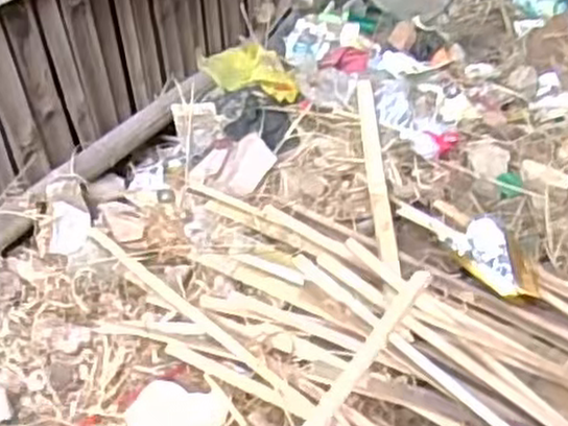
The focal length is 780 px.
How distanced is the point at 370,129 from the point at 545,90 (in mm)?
328

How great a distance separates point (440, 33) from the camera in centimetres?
142.5

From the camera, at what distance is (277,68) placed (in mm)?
1337

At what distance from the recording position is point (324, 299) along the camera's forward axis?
0.946 m

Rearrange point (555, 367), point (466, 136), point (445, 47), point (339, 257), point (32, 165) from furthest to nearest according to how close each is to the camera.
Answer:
1. point (445, 47)
2. point (466, 136)
3. point (32, 165)
4. point (339, 257)
5. point (555, 367)

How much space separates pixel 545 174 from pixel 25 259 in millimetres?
730

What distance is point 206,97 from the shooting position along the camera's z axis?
131.6 centimetres

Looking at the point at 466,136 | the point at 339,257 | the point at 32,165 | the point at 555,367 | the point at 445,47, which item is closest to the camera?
the point at 555,367

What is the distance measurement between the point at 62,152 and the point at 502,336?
0.663 metres

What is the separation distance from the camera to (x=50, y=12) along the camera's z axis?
1061mm

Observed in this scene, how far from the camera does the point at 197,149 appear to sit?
1.240m

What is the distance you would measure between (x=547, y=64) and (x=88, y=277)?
0.851 metres

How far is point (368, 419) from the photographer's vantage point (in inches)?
33.67

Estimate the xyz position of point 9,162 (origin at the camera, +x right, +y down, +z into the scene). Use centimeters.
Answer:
(-37.0, -6.8, 106.2)

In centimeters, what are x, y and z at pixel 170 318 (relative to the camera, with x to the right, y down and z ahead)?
(-14.2, 13.3, 98.5)

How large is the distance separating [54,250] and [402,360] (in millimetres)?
486

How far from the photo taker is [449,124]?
1220mm

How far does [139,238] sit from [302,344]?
298mm

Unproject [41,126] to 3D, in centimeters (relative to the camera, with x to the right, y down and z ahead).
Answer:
(-34.0, -12.1, 110.1)

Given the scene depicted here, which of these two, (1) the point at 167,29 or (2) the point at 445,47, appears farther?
(2) the point at 445,47

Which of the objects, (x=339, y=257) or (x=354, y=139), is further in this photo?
(x=354, y=139)

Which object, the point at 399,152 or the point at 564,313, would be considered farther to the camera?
the point at 399,152

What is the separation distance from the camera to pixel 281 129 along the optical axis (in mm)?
1257
